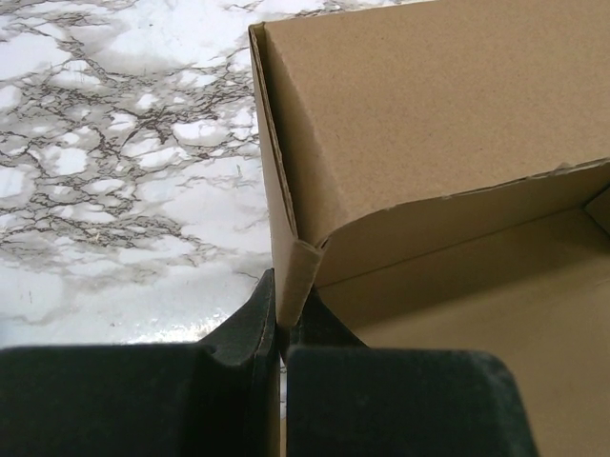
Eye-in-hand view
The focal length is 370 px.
checking depth order, the spot at (593, 59) or the spot at (589, 435) nearer the camera?
the spot at (593, 59)
Measure the straight-line distance from the spot at (593, 59) to the spot at (352, 76).
~2.5 in
How far from the camera would you say the spot at (414, 117) is?
~3.2 in
If I'm looking through this camera, how far away is the spot at (168, 82)?
~11.2 in
How far back from the lens is the spot at (352, 76)?
~3.4 in
If I'm looking through this camera, how far away is the spot at (270, 63)?
~3.8 in
From this vantage point, how far off is the spot at (347, 135)?
~3.1 in
Between the spot at (168, 82) and the spot at (347, 135), how far is it?
~10.0 in
